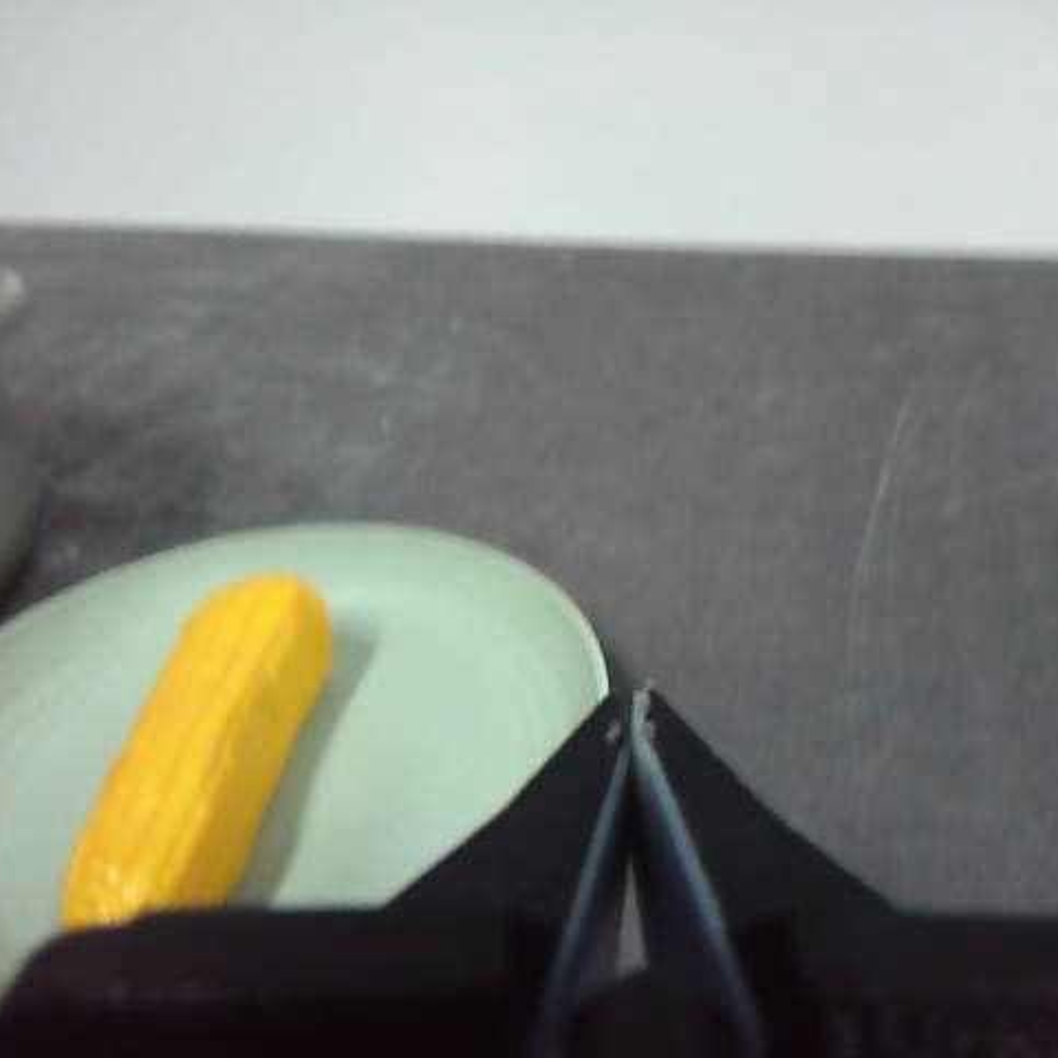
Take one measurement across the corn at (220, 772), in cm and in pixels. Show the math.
Real size ≈ 3.9 cm
Edges: (133, 732), (271, 795)
Apparent size = √((271 − 133)² + (795 − 732)²) = 152 px
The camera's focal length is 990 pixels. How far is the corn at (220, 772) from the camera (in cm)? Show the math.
Depth = focal length × real size ÷ apparent size = 990 × 3.9 ÷ 152 = 25.4 cm
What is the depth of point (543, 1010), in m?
0.072
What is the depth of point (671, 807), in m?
0.097
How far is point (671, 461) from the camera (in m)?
0.462
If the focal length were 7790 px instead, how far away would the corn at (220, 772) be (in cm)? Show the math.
Depth = focal length × real size ÷ apparent size = 7790 × 3.9 ÷ 152 = 199.9 cm
